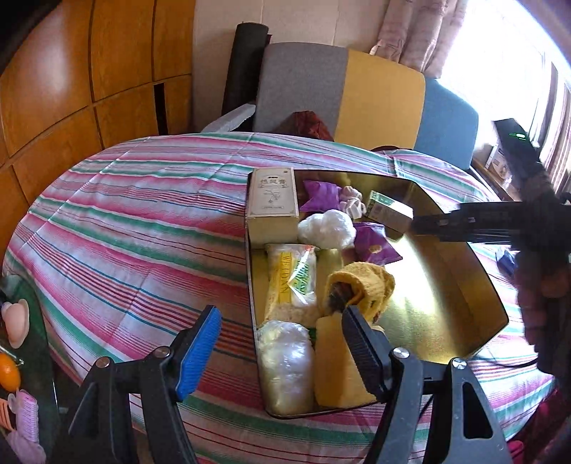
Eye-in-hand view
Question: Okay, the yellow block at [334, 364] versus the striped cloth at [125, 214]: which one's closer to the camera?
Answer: The yellow block.

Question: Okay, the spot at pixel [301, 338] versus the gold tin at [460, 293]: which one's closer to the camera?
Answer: The spot at pixel [301, 338].

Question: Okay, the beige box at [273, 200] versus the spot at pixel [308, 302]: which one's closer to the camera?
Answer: The spot at pixel [308, 302].

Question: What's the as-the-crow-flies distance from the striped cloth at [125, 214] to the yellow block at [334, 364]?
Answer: ~341 millimetres.

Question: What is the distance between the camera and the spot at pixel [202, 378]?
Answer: ~151 millimetres.

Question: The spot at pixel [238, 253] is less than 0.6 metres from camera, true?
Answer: Yes.

